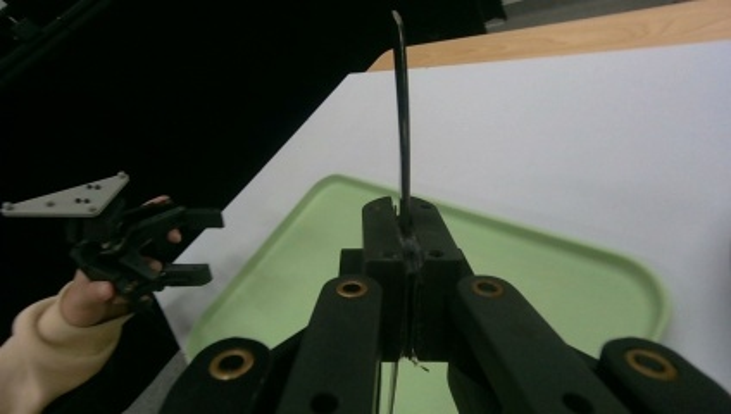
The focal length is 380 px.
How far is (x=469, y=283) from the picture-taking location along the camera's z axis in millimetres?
73

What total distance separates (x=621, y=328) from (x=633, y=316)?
0.033 ft

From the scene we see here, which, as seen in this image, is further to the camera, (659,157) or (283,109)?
(283,109)

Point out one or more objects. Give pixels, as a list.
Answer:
- handle (400, 111)

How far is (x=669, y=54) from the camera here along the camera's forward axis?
12.78 inches

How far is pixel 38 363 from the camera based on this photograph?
1.277ft

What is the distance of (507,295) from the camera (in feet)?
0.226

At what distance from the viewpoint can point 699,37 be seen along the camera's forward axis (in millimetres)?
347

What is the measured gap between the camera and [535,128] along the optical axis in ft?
1.170

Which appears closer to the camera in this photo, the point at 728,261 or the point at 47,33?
the point at 728,261

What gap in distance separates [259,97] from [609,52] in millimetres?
930

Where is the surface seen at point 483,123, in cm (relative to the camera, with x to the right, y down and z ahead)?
(12.8, -9.0, 40.3)

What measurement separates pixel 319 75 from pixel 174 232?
915 mm

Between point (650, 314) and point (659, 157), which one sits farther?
point (659, 157)

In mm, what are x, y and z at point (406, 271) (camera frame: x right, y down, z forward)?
(9, 14, 80)

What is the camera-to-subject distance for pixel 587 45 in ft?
1.395

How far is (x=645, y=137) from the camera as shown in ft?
0.946

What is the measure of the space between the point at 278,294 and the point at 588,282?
0.966 feet
